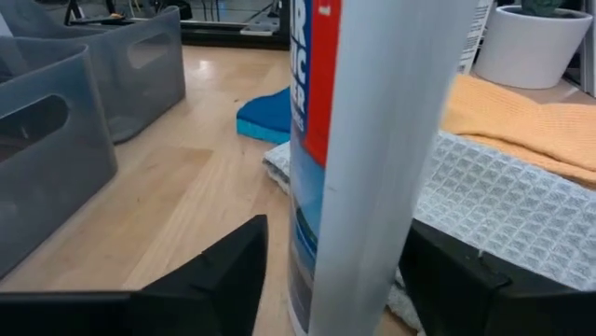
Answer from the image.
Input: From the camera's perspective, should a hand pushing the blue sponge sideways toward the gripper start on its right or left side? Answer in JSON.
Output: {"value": "left"}
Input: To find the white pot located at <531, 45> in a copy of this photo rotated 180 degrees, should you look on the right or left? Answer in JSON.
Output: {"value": "left"}
